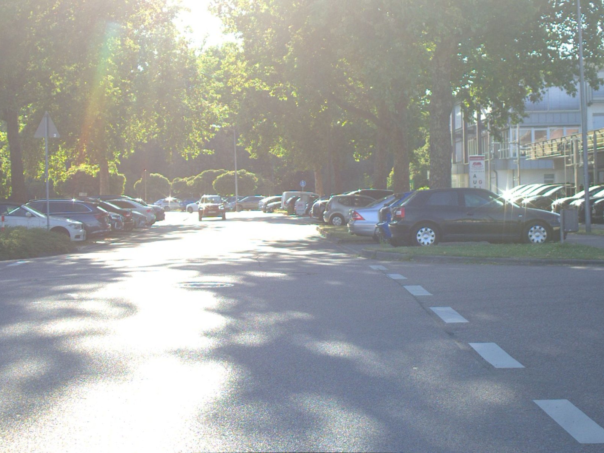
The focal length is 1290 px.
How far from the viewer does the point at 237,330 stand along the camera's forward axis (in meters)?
13.3

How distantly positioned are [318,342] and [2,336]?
3245 millimetres

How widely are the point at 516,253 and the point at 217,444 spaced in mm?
19360

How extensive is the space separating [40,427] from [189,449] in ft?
3.84

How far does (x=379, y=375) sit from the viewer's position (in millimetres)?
10613

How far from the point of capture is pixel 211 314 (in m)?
14.7

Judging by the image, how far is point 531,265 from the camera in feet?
77.2

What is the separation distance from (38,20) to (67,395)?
36.2 metres

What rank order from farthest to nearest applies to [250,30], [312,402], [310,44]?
[250,30] > [310,44] > [312,402]

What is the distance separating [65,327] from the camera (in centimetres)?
1351

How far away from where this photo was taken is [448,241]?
96.3ft

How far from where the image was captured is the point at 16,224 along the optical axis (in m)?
33.9

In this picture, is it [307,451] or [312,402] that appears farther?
[312,402]

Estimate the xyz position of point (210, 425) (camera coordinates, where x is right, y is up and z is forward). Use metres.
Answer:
(-0.60, -1.30, 8.50)

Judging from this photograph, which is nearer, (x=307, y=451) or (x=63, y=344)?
(x=307, y=451)

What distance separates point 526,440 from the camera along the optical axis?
8.09 meters

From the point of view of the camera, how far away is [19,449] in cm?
773

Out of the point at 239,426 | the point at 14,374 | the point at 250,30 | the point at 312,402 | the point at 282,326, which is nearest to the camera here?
the point at 239,426

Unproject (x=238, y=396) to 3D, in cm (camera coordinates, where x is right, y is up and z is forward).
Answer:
(-48, -126, 965)

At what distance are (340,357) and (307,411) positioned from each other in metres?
2.67

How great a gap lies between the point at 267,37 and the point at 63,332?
146 feet

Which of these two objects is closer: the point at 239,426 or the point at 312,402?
the point at 239,426

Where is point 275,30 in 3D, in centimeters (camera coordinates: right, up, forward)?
(-116, 868, 5752)
